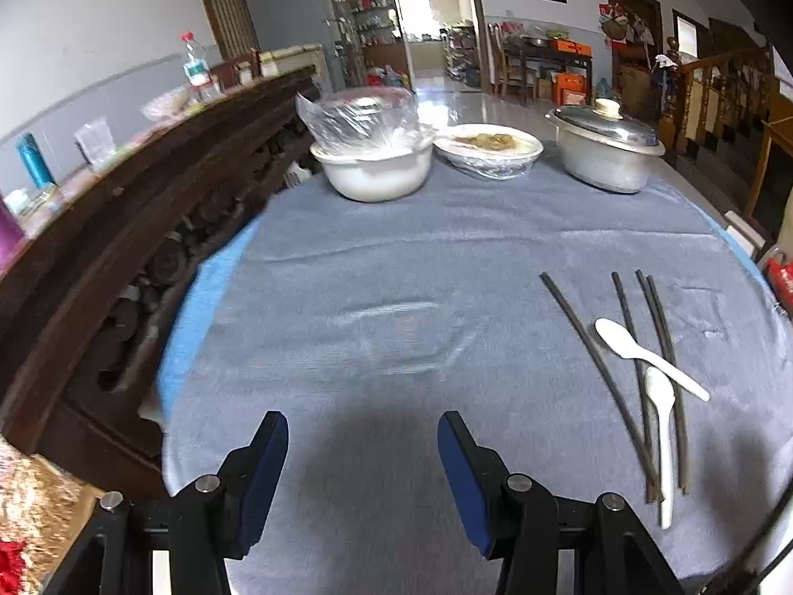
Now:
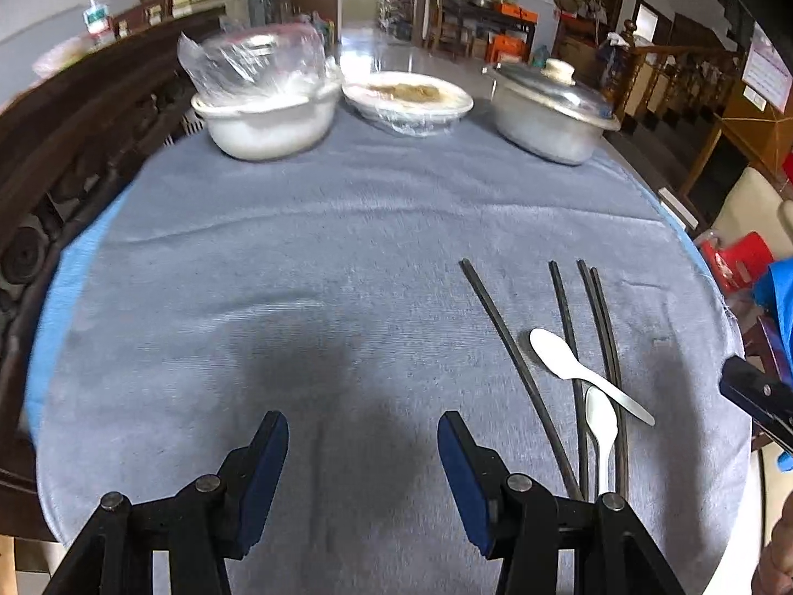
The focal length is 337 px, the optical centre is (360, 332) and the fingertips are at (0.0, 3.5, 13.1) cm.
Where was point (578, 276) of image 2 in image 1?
[636, 283]
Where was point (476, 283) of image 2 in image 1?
[553, 289]
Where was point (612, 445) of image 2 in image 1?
[670, 411]
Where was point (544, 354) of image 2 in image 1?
[608, 339]
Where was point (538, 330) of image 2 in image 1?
[602, 319]
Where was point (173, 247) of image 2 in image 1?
[308, 265]
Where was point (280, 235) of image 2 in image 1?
[398, 257]
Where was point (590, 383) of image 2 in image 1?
[649, 363]
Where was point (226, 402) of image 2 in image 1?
[361, 374]
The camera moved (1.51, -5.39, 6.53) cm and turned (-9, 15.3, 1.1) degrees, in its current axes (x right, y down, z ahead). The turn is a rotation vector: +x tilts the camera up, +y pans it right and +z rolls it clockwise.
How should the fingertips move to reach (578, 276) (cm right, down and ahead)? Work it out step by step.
Match in image 1: (636, 283)
Lens distortion: too large to triangulate
Depth by eye ≈ 26.6 cm
Right of the camera ≈ 20.5 cm
Down from the camera ≈ -5.3 cm
From the fingertips = (right, down, depth) - fingertips = (20.5, -5.3, 26.6) - (0.0, 3.5, 13.1) = (20.5, -8.8, 13.5) cm
If I closed now, would that point be between the fingertips? no
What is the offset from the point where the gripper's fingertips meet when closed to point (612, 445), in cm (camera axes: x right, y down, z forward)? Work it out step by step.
Match in image 1: (670, 411)
Lens distortion: significant, but it mostly cancels in the depth
With the camera's turn undone = (670, 411) rotated by (9, -15.3, -1.1) degrees = (531, 344)
Parallax in y = 344 - 445 = -101 px
Pixels from centre = 344 - 332 = 12 px
Depth = (focal length * move down - pixels from centre * move ahead) / parallax = (337 * (-5.39) - 12 * 6.53) / (-101) = (-1816.43 - 78.36) / (-101) = -1894.79 / (-101) = 18.8 cm
Right of the camera ≈ 18.7 cm
Down from the camera ≈ 8.4 cm
From the fingertips = (right, down, depth) - fingertips = (18.7, 8.4, 18.8) - (0.0, 3.5, 13.1) = (18.7, 4.9, 5.7) cm
If I closed now, would that point be between the fingertips? no
